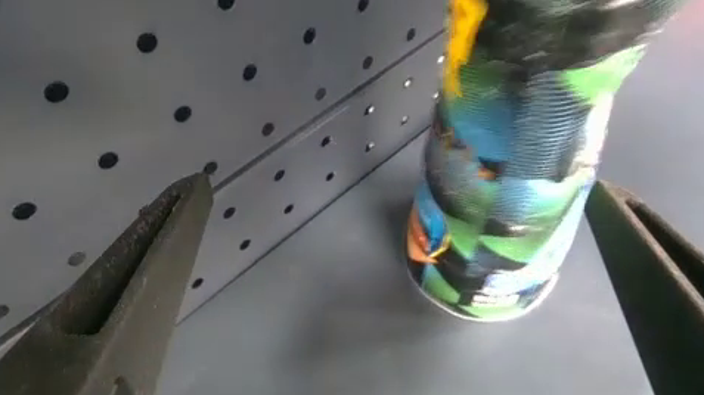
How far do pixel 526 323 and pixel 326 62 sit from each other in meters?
0.134

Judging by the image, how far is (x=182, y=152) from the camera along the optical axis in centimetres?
15.4

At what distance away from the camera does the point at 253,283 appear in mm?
211

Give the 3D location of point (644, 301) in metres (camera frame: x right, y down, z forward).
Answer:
(0.061, 0.022, 0.098)

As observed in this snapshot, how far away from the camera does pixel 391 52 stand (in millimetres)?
202

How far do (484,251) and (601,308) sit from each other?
87 millimetres

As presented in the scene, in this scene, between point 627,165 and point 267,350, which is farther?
point 627,165

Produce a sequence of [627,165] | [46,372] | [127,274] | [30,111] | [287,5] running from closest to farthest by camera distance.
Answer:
[46,372], [127,274], [30,111], [287,5], [627,165]

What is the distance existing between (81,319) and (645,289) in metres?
0.109

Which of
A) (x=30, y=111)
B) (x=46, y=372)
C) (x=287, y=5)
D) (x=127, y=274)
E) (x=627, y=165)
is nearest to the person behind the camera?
(x=46, y=372)

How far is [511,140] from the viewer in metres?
0.122

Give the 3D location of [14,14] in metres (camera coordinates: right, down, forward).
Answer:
(-0.071, -0.038, 0.102)

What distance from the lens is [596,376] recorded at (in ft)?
0.610

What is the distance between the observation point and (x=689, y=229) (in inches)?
8.96

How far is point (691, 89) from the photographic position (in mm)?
286

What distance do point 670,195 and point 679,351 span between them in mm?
186

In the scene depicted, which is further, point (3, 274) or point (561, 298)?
point (561, 298)

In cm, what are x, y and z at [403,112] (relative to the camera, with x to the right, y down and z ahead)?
(2.5, -4.1, 23.6)

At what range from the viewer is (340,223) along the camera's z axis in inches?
9.05

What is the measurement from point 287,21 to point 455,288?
110 mm

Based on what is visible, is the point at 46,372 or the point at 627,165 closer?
the point at 46,372

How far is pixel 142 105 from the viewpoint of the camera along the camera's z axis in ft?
0.443
